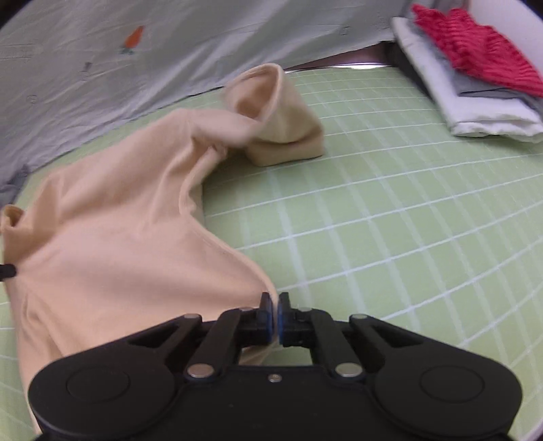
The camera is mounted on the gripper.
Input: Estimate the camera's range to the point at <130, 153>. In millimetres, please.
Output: 215mm
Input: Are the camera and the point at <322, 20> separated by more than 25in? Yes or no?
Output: No
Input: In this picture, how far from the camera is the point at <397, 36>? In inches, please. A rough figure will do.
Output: 15in
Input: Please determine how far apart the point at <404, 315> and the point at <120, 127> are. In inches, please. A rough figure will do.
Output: 23in
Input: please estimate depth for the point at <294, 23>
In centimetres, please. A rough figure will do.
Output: 37cm
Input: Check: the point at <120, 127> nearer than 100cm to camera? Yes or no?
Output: Yes
